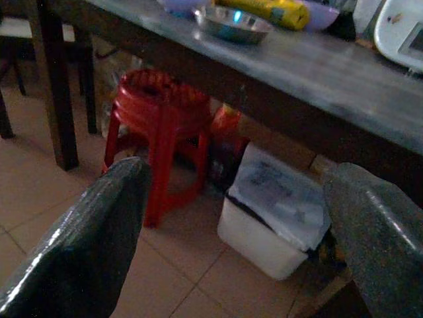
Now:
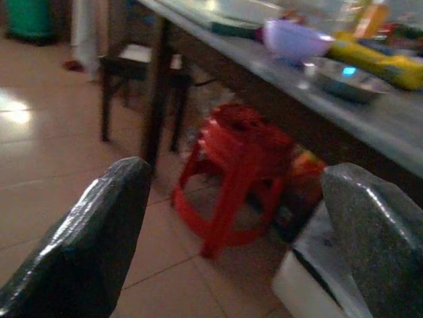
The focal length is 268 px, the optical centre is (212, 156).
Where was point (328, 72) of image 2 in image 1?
[215, 18]
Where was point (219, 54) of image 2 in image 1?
[107, 15]
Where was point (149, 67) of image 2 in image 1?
[34, 41]
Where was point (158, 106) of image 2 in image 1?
[59, 86]
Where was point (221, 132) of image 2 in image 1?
[133, 100]
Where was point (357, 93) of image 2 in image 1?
[245, 35]
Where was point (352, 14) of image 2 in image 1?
out of view
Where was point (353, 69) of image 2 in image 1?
[240, 13]
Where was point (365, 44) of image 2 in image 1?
out of view
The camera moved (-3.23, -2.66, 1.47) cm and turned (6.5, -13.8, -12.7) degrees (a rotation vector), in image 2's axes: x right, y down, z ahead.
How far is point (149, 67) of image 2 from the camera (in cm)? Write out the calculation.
In image 1: (34, 41)
Lens distortion: small
Without the rotation = (34, 41) rotated by (-6.5, 13.8, 12.7) degrees = (142, 61)
Shift in x = 142 - 149 = -7 px, too small to triangulate
Estimated depth ~ 90.2 cm
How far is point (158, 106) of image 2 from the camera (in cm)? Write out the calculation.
In image 1: (59, 86)
Lens distortion: small
Without the rotation = (59, 86) rotated by (-6.5, 13.8, 12.7) degrees = (151, 101)
Shift in x = 151 - 158 = -7 px, too small to triangulate
Estimated depth ~ 96.6 cm
